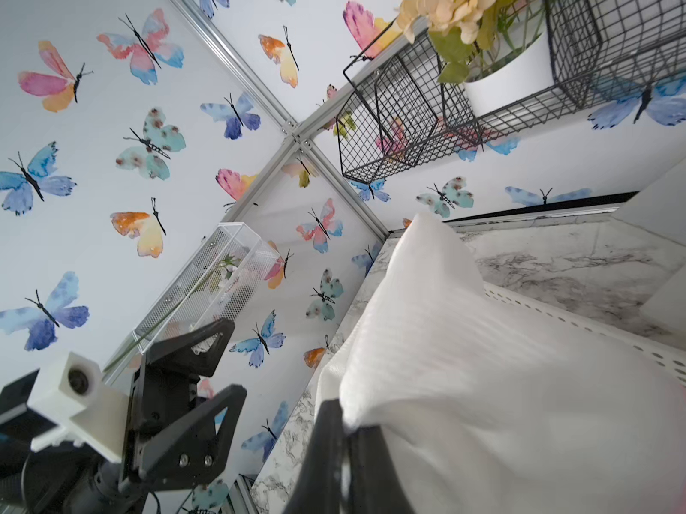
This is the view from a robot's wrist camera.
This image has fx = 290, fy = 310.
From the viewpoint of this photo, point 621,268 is 16.5 inches away.
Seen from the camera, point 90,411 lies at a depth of 7.9 inches.
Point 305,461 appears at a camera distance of 2.8 inches.
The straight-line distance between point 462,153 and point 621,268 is 12.3 inches.
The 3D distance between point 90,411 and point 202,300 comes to 16.2 inches.
